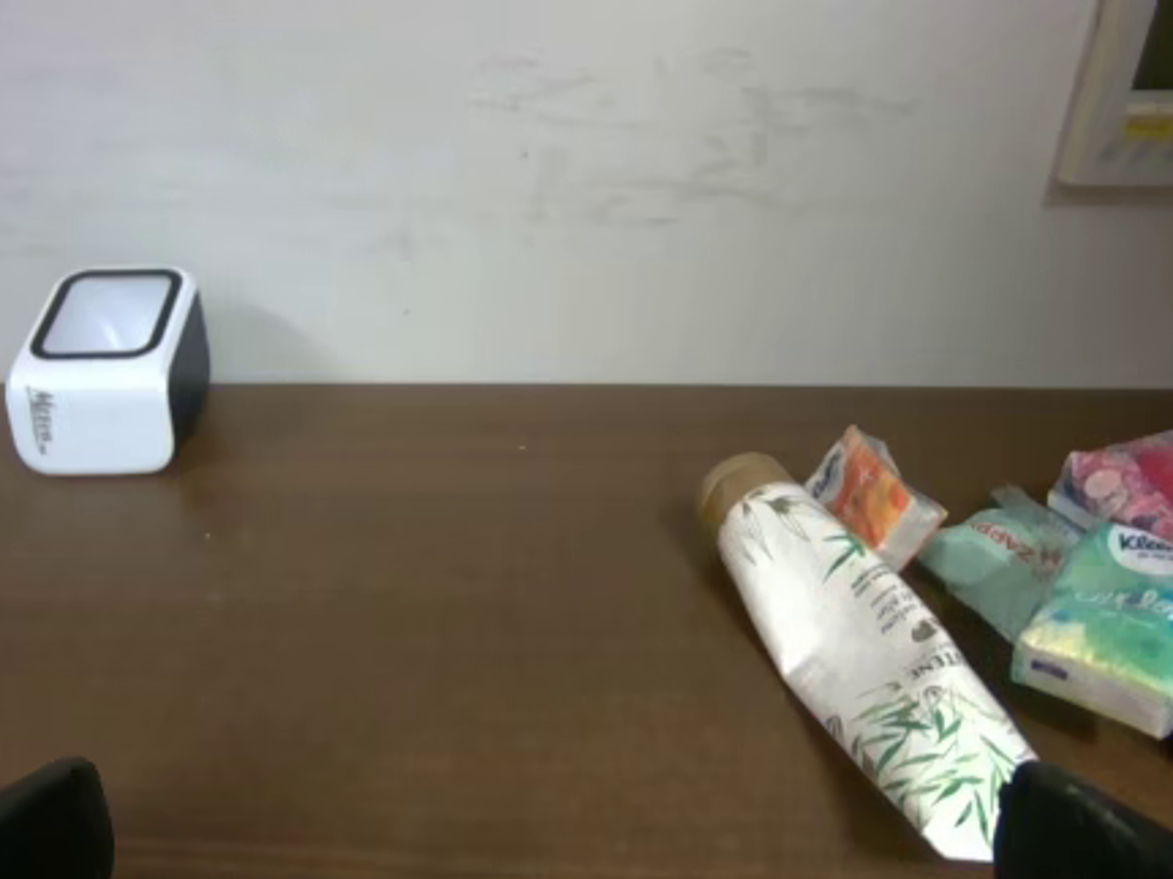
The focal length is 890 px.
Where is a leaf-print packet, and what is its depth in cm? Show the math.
Position in the image: (872, 668)
Edge pixels: (807, 705), (920, 603)
Size in pixels = sqrt((920 - 807)^2 + (705 - 603)^2) = 152 px
Actual size ≈ 5.8 cm
Depth = focal length * actual size / size in pixels = 890 * 5.8 / 152 = 34.0 cm
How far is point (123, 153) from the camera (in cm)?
55.6
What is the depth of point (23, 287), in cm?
60.0
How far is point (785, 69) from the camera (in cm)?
53.3
